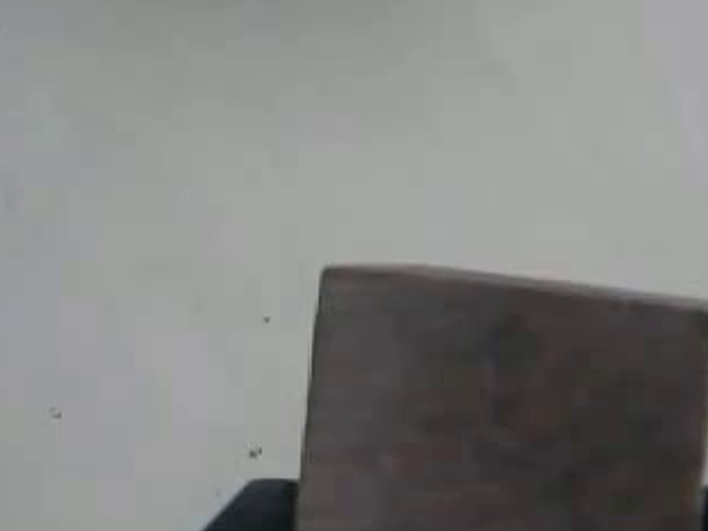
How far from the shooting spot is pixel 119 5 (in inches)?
9.20

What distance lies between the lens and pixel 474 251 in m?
0.227

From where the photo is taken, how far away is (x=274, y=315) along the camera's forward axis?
23.0 cm

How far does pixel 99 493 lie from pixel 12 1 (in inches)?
3.91

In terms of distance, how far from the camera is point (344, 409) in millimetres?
108

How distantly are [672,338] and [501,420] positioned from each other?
0.058 ft

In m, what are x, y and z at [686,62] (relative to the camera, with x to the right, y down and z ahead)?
(0.068, -0.042, 0.225)

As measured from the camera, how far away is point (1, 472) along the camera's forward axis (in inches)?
9.14

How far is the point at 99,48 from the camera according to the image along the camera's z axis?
0.767ft

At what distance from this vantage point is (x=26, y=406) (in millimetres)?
232

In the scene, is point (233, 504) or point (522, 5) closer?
point (233, 504)

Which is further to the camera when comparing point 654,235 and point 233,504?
point 654,235

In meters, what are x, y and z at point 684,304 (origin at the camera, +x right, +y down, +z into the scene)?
(0.031, 0.004, 0.102)

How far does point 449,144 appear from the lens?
0.750 feet

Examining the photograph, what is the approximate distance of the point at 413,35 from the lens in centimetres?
23.0

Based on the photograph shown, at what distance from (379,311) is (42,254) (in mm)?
141

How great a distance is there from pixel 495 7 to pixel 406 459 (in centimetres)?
14.3

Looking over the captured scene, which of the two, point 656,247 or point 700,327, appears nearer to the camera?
point 700,327

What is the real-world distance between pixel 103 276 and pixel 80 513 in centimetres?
4.7

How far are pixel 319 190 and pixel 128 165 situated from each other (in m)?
0.038

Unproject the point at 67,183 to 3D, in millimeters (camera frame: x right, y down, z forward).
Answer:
(-56, -16, 233)
